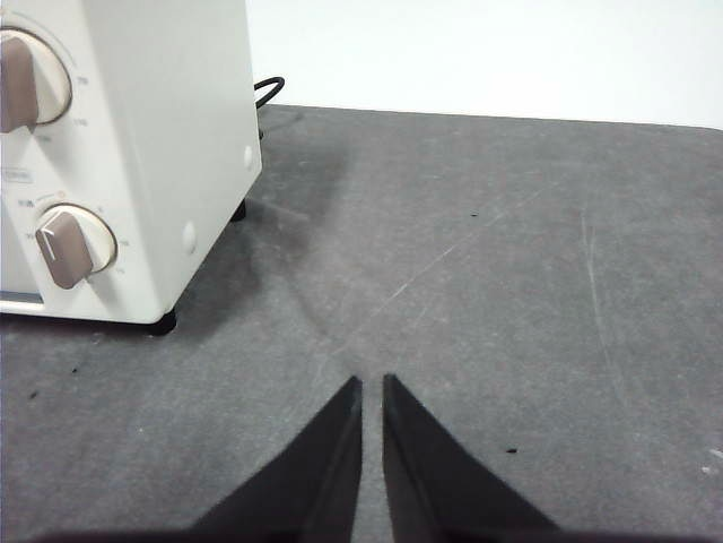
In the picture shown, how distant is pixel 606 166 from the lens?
53.8cm

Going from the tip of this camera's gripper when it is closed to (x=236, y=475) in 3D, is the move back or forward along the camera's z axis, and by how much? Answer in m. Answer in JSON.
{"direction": "forward", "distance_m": 0.103}

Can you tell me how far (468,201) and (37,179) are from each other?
1.093ft

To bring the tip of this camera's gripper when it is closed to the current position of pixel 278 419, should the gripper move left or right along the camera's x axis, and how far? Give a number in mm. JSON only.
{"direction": "left", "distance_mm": 47}

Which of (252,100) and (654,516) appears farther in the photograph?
(252,100)

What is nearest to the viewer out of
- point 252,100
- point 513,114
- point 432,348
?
point 432,348

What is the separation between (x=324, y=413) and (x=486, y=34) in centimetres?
62.0

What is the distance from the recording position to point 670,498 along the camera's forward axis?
8.83 inches

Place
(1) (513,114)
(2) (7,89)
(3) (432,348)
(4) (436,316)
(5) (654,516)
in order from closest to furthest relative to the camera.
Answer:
(2) (7,89) → (5) (654,516) → (3) (432,348) → (4) (436,316) → (1) (513,114)

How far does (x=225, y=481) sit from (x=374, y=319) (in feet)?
0.43

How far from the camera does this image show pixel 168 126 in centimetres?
25.5

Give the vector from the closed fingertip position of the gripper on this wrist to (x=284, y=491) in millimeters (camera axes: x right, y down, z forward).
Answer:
(-14, 2, -49)

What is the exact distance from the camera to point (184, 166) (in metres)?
0.28

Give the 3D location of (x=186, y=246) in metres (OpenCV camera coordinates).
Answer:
(-0.103, -0.013, 0.285)

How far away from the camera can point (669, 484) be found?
23.0 cm

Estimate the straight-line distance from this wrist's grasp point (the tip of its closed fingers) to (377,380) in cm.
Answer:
15.6

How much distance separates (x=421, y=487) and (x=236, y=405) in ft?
0.66

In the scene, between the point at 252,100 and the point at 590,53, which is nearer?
the point at 252,100

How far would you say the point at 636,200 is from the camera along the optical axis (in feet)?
1.56

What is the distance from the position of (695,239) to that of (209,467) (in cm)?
40.3

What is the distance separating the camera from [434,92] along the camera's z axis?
0.66 meters

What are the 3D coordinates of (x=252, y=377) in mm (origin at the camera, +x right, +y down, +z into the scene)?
(-64, 58, 275)

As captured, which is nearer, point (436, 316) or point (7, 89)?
point (7, 89)

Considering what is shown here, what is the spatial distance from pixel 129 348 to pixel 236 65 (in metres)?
0.20

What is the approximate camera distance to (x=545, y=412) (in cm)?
26.3

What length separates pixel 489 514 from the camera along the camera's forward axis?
0.224 feet

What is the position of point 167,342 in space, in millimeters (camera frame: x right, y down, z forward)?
(-117, 42, 295)
